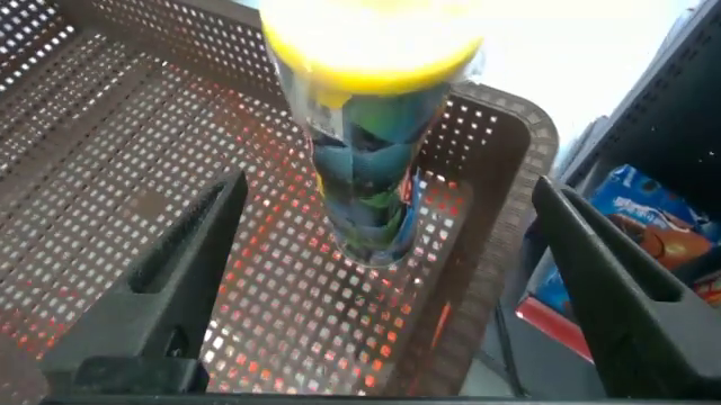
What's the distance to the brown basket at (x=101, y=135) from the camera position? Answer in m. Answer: 0.354 meters
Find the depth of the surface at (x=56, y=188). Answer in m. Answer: 0.332 meters
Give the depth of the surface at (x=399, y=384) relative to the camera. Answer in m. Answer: 0.250 meters
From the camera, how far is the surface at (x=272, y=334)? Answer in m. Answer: 0.274 meters
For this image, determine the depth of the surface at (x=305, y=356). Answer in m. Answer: 0.266 meters
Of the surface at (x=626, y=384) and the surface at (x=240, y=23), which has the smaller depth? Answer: the surface at (x=626, y=384)
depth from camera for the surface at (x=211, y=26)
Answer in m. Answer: 0.332 meters
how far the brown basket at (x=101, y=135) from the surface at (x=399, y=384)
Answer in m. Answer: 0.353 meters
